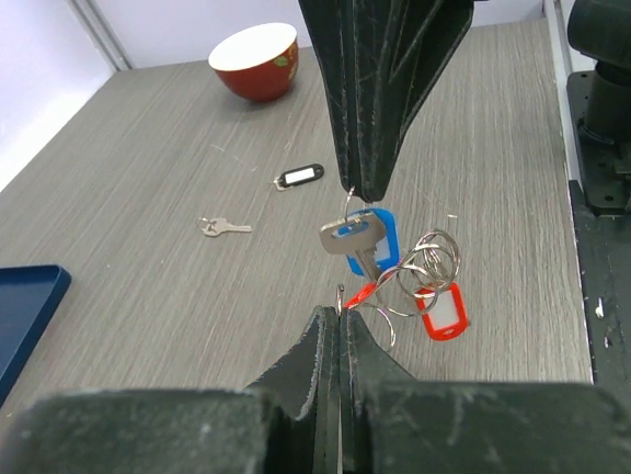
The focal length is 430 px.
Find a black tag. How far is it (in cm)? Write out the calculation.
Position in the image: (300, 175)
Edges: (274, 183), (323, 169)
Span in pixels = sqrt((323 - 274)**2 + (183 - 169)**2) = 51 px
Real span ~ 5.4 cm
Depth = focal length * real span / span in pixels = 430 * 5.4 / 51 = 45.5 cm
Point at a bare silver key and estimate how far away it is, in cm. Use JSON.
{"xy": [224, 227], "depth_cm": 42.7}
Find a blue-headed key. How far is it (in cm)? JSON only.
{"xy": [368, 237], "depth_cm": 15.6}
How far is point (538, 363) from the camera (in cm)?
27.8
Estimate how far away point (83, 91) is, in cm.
72.7
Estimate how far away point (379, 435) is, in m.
0.034
